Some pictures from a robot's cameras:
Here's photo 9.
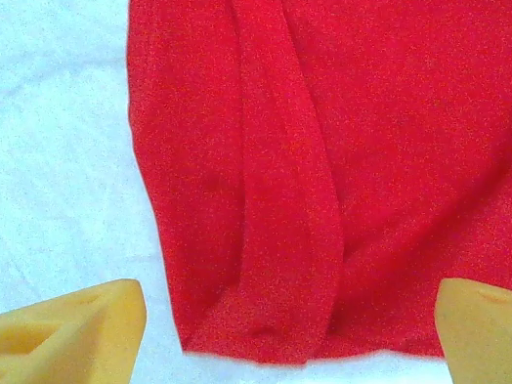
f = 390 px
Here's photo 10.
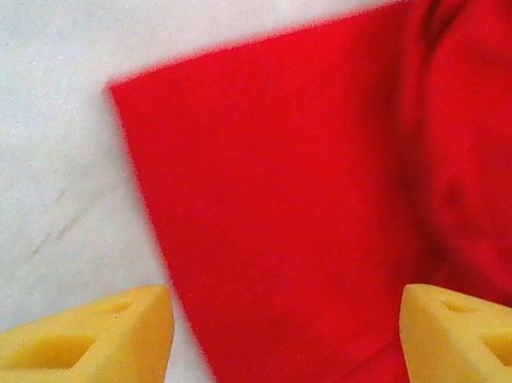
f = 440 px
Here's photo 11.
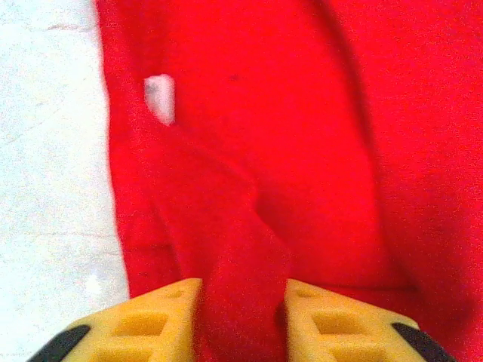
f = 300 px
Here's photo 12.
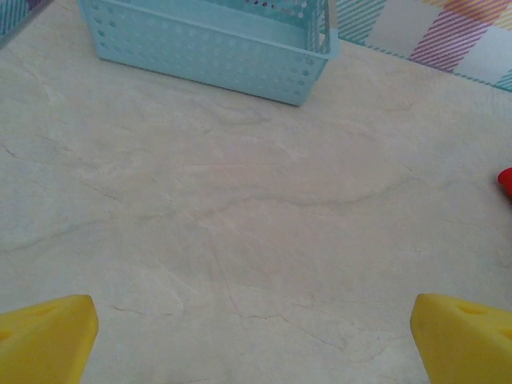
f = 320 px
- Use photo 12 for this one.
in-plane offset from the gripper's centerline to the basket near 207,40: 4.8 centimetres left; 7.3 centimetres up
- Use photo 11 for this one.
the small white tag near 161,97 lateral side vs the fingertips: left
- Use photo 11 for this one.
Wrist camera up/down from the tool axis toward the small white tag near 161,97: up
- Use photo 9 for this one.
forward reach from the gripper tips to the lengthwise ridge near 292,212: 9.0 centimetres
